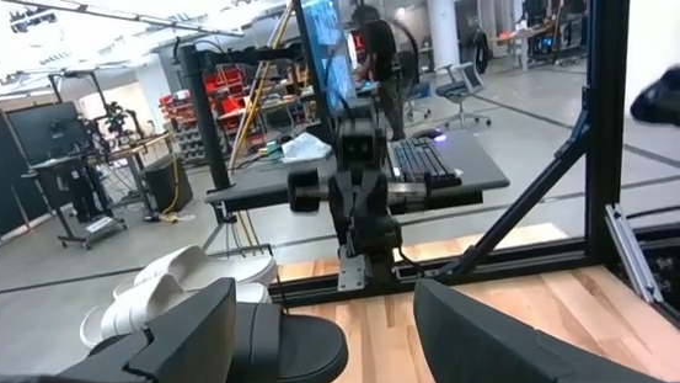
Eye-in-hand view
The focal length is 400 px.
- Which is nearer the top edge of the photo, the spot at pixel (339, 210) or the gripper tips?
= The spot at pixel (339, 210)
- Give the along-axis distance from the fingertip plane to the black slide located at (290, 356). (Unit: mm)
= 223
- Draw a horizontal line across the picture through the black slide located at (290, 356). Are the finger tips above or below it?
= Above
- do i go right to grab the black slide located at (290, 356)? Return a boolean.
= False
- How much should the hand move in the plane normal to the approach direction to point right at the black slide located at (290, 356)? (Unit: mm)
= left by 10 / down by 196
